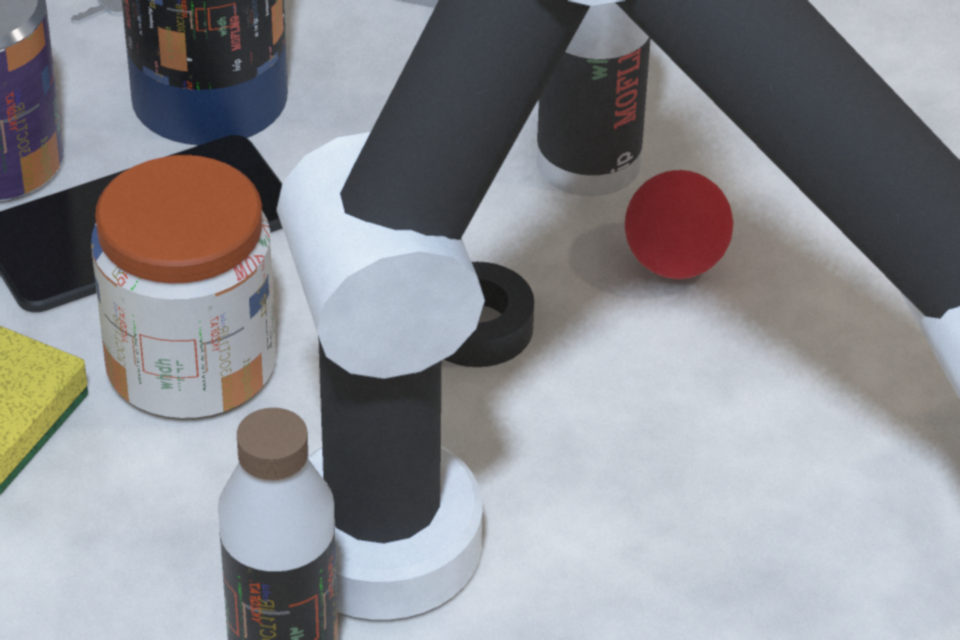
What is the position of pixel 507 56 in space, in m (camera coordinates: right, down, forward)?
(0.011, -0.104, 1.080)

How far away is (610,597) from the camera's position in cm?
128.7

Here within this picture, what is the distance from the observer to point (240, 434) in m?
1.154

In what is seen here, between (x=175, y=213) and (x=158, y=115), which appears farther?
(x=158, y=115)

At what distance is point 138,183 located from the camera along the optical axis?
4.357 ft

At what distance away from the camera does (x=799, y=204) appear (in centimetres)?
148.6

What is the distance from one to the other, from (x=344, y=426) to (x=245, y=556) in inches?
3.05

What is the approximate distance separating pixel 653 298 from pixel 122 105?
1.074 feet

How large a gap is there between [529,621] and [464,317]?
0.614ft

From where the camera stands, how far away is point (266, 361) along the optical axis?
136.7 centimetres

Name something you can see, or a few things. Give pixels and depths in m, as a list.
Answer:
- bottle [277,535]: 1.167 m
- jar [184,286]: 1.300 m

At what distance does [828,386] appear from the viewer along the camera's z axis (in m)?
1.388

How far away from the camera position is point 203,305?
1.305 metres

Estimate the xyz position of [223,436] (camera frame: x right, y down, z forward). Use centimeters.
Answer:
(-12.7, 5.8, 135.6)

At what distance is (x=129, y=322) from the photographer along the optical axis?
1320 mm

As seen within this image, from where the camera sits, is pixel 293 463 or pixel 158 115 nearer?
pixel 293 463

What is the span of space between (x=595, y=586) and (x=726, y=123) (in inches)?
13.69

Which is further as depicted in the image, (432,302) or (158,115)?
(158,115)
